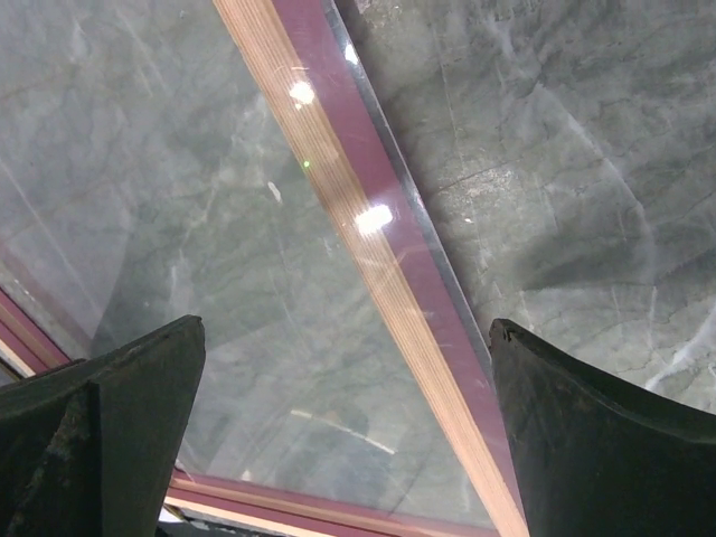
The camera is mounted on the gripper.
Q1. Of pixel x=36, y=302 and pixel x=411, y=33, which has the smaller depth?
A1. pixel x=411, y=33

Q2. Given pixel x=107, y=260 and pixel x=356, y=226, return the one closer to the camera.
A2. pixel x=356, y=226

Q3. Give me the depth of pixel x=458, y=84.
A3. 12.5 centimeters

Q4. How far off is pixel x=542, y=126 from whoever took this picture?
A4. 12.3 centimeters

Q5. How far is pixel x=542, y=126 away from pixel x=458, y=84?
A5. 2.4 centimeters

Q6. I'm wondering how far pixel x=356, y=226 is from pixel x=36, y=302.
A6. 26.5 centimeters

Q7. From where this photo was taken, how far away is pixel x=30, y=452?
A7. 7.3 centimeters

